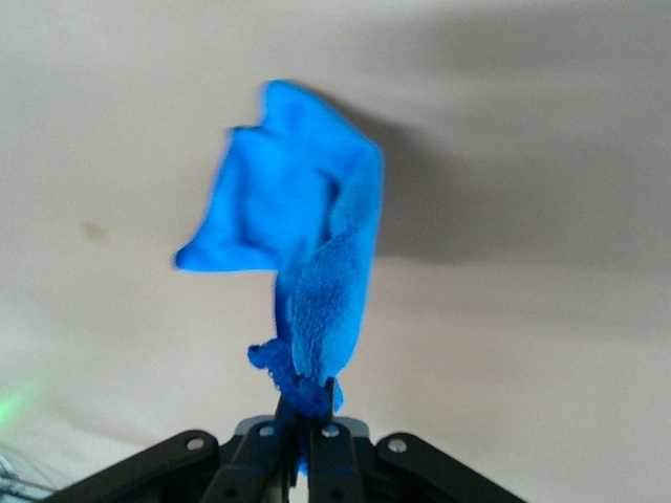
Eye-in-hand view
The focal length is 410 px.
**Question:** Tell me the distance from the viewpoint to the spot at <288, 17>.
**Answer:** Around 26.4 centimetres

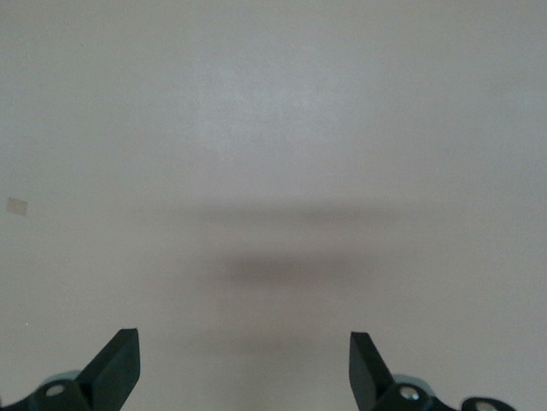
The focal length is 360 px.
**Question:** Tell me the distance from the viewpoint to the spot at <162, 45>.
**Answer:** Around 51.1 centimetres

